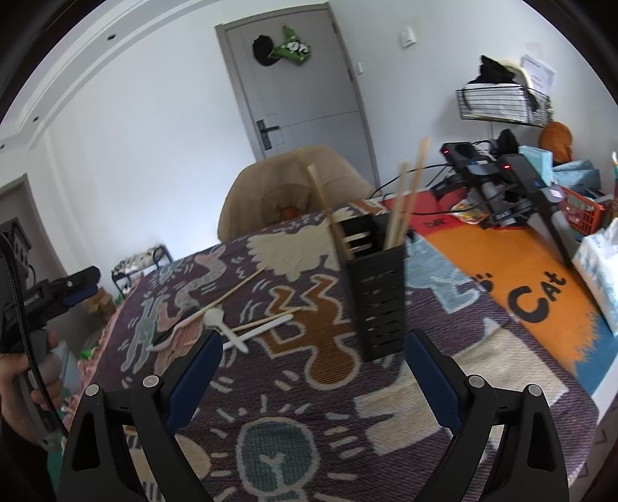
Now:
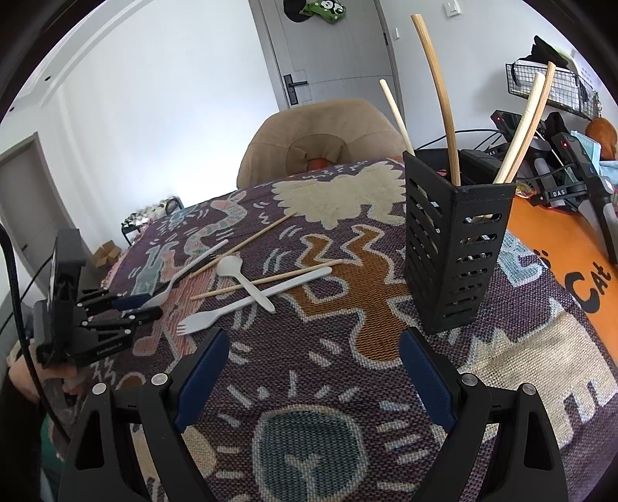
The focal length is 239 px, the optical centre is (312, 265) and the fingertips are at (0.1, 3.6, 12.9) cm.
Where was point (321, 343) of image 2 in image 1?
[284, 373]
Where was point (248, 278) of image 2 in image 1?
[228, 326]
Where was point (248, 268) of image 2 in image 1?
[229, 318]
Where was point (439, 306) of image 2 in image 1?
[365, 339]
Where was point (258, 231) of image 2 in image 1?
[236, 285]
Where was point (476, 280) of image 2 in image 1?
[391, 318]
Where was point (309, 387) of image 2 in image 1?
[275, 406]
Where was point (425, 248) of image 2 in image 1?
[351, 297]
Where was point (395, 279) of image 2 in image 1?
[342, 320]
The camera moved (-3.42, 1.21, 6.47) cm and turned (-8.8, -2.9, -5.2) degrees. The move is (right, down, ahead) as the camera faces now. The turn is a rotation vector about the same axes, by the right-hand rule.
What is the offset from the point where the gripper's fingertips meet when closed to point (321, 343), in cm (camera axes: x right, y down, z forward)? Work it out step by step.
In image 1: (284, 373)
Lens distortion: too large to triangulate
Depth ≈ 18.7 cm
Right of the camera ≈ 0.7 cm
Down from the camera ≈ 6.3 cm
Offset = (right, down, depth) − fingertips = (0.7, 6.3, 18.7) − (0.1, 3.6, 12.9) = (0.6, 2.7, 5.8) cm
Between the fingers? no
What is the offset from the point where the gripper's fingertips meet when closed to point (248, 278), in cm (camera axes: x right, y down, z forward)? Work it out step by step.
In image 1: (228, 326)
Lens distortion: small
Without the rotation = (228, 326) rotated by (8.8, 2.9, 5.2) degrees = (240, 281)
Shift in x = 240 − 248 = -8 px, too small to triangulate
Depth ≈ 27.1 cm
Right of the camera ≈ -7.5 cm
Down from the camera ≈ 1.4 cm
Offset = (right, down, depth) − fingertips = (-7.5, 1.4, 27.1) − (0.1, 3.6, 12.9) = (-7.6, -2.2, 14.2) cm
Between the fingers? no
